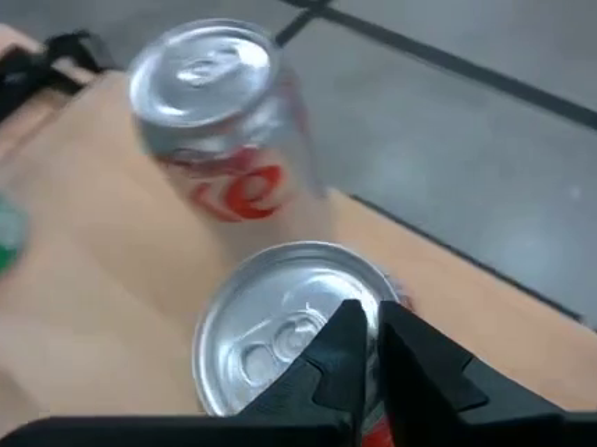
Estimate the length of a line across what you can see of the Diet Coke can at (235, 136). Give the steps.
True size ≈ 5.7 cm
Opposite edges: (157, 158), (304, 118)
Size in pixels = √((304 − 157)² + (158 − 118)²) = 152 px
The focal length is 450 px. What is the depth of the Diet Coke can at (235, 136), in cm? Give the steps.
Depth = focal length × true size ÷ size in pixels = 450 × 5.7 ÷ 152 = 16.9 cm
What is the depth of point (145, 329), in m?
0.255
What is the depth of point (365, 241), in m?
0.260
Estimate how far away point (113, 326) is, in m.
0.258
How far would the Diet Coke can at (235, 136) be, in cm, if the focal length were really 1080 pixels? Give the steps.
Depth = focal length × true size ÷ size in pixels = 1080 × 5.7 ÷ 152 = 40.5 cm
